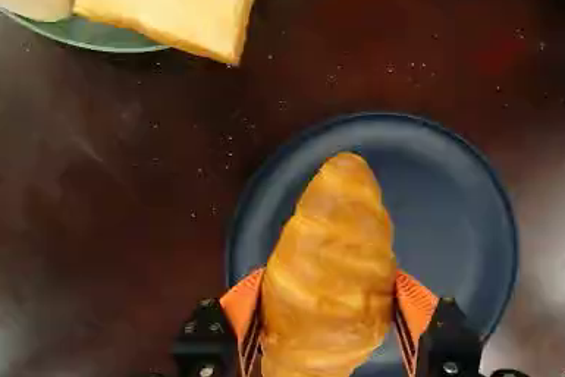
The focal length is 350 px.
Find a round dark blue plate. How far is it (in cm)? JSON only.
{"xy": [446, 201], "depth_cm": 31.2}
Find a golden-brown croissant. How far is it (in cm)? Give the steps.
Position in the image: (329, 280)
Endpoints: (263, 286), (392, 286)
Size in the image = 392 - 263 = 129 px
Real size: about 6.1 cm
Distance from the camera = focal length * real size / size in the image = 350 * 6.1 / 129 = 16.6 cm
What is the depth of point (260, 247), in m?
0.29
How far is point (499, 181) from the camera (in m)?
0.30
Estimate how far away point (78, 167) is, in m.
0.28
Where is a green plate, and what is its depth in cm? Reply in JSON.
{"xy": [74, 31], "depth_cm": 24.9}
